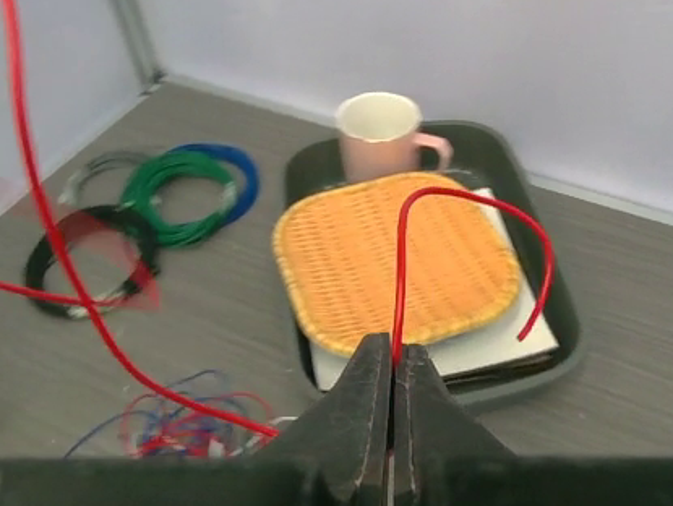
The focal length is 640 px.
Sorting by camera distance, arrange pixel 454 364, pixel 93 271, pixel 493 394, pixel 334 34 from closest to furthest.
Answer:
pixel 493 394, pixel 454 364, pixel 93 271, pixel 334 34

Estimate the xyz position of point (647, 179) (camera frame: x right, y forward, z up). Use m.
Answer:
(0.344, 0.671, 0.082)

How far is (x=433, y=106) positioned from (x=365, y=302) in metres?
0.316

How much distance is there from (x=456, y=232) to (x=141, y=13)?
586mm

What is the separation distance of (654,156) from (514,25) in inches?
8.01

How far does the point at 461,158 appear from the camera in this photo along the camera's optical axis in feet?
2.337

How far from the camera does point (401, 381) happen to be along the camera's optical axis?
0.111 metres

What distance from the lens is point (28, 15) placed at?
799 mm

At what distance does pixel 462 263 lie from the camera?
1.865 ft

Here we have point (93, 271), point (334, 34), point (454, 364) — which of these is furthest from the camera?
point (334, 34)

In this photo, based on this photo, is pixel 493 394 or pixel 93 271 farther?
pixel 93 271

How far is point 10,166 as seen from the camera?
83.8 centimetres

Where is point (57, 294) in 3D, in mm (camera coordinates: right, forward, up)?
(-283, 680, -43)

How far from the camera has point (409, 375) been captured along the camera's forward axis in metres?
0.113

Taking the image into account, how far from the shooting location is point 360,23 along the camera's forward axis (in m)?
0.738

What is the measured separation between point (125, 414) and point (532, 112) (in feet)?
1.694

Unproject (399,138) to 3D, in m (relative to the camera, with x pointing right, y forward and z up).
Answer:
(0.063, 0.621, 0.111)

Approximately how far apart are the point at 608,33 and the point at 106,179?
0.586m

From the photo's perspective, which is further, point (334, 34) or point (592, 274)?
point (334, 34)

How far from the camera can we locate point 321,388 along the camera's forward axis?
0.522 m

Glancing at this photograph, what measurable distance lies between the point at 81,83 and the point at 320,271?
20.25 inches

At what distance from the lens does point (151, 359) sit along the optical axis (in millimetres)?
612
